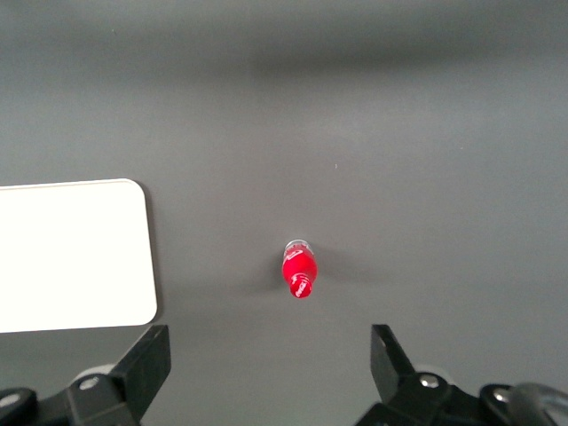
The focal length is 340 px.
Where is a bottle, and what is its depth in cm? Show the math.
Position in the image: (301, 273)
Opposite edges: (282, 275), (316, 263)
Span in the image = √((316 − 282)² + (275 − 263)²) = 36 px
Real span ≈ 5.1 cm
Distance from the camera = focal length × real span ÷ span in the image = 340 × 5.1 ÷ 36 = 48.2 cm
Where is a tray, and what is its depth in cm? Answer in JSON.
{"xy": [71, 258], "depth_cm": 60.7}
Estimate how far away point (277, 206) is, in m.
0.596
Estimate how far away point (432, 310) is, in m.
0.609
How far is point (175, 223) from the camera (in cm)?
60.0
